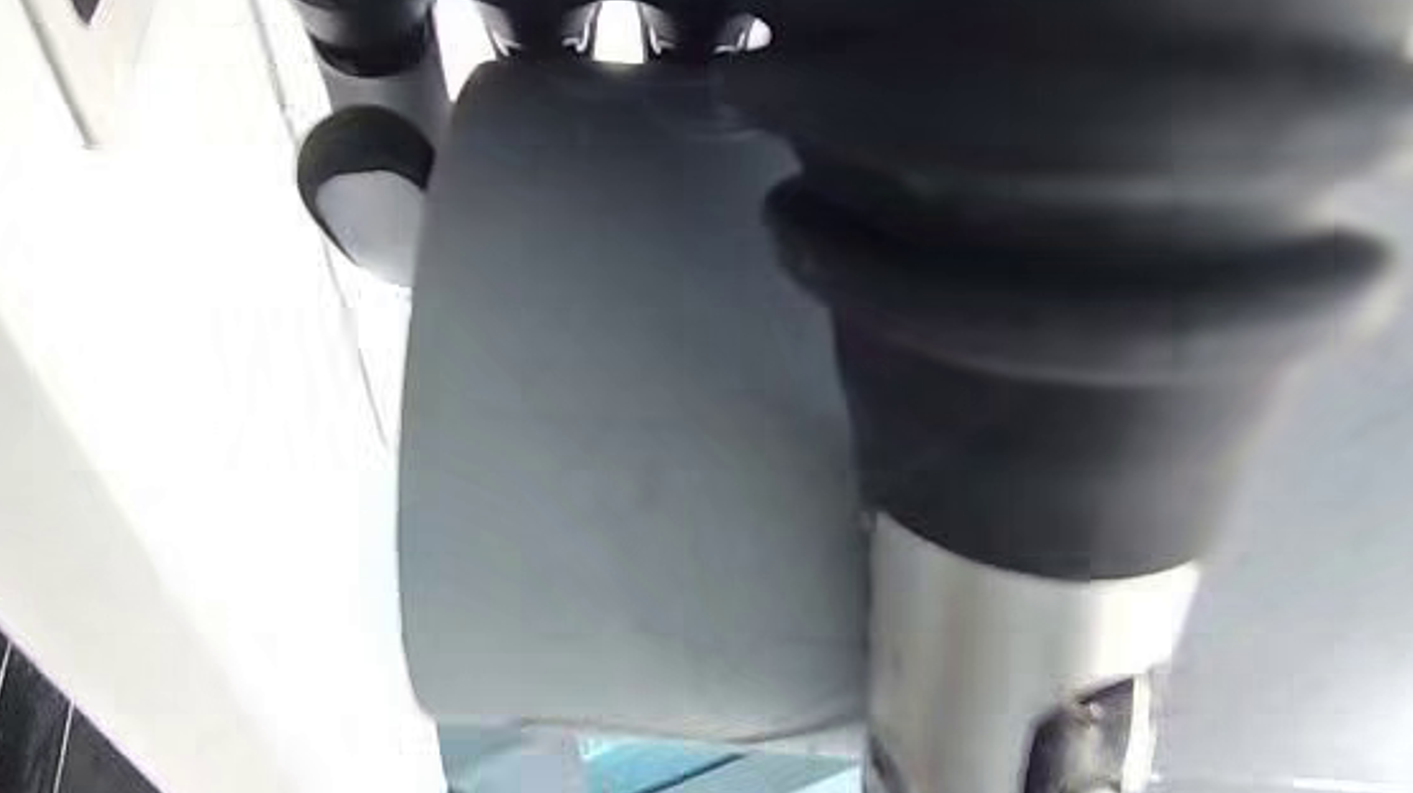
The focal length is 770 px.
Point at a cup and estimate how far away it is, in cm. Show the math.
Location: (636, 395)
Opposite edges: (627, 733), (644, 65)
Apparent size = √((644 − 627)² + (733 − 65)²) = 668 px
Actual size ≈ 7.8 cm
Distance from the camera = focal length × actual size ÷ apparent size = 770 × 7.8 ÷ 668 = 9.0 cm
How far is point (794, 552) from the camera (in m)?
0.081
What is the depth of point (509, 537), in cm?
8.2
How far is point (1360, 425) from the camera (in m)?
0.101
